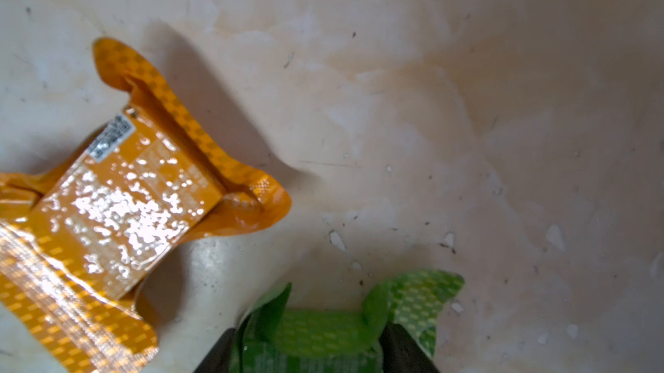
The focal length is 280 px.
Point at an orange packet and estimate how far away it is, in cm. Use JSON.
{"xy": [61, 237], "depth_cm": 7.3}
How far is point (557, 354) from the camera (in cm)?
10.5
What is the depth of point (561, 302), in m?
0.102
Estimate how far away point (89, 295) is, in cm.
7.8
